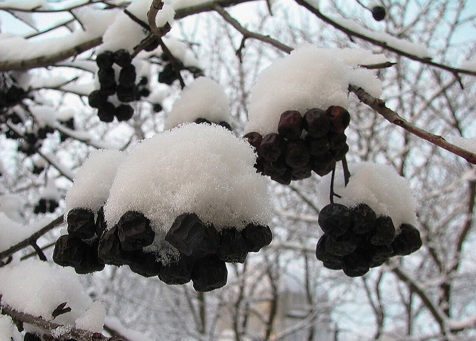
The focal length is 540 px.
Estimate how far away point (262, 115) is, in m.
0.14
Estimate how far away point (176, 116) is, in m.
0.17
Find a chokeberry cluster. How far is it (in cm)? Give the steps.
Pixel: (140, 235)
Opposite edges: (56, 242), (268, 244)
Size in the image = sqrt((268 - 56)^2 + (244 - 242)^2) = 212 px
Actual size ≈ 4.1 cm
Depth = focal length * actual size / size in the image = 540 * 4.1 / 212 = 10.4 cm
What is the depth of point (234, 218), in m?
0.10
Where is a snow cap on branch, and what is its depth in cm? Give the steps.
Pixel: (191, 180)
Opposite edges: (114, 180), (264, 180)
Size in the image = 264 - 114 = 150 px
Actual size ≈ 2.9 cm
Depth = focal length * actual size / size in the image = 540 * 2.9 / 150 = 10.4 cm
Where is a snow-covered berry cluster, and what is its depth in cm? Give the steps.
Pixel: (302, 144)
Opposite edges: (255, 164), (348, 123)
Size in the image = sqrt((348 - 255)^2 + (164 - 123)^2) = 102 px
Actual size ≈ 2.5 cm
Depth = focal length * actual size / size in the image = 540 * 2.5 / 102 = 13.2 cm
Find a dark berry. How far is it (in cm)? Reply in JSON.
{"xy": [193, 236], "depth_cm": 9.5}
